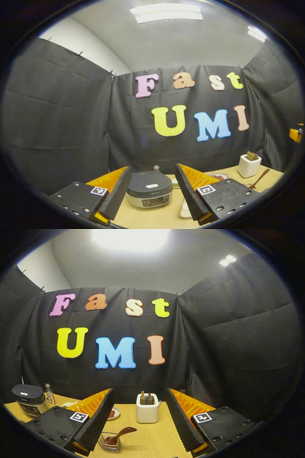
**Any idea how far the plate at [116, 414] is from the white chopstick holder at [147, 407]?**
about 27.3 centimetres

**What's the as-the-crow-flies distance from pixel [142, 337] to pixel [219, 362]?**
about 71.3 centimetres

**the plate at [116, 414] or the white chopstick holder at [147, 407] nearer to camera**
the white chopstick holder

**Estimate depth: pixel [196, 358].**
about 89.3 centimetres

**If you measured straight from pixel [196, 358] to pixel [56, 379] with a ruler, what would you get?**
about 133.2 centimetres

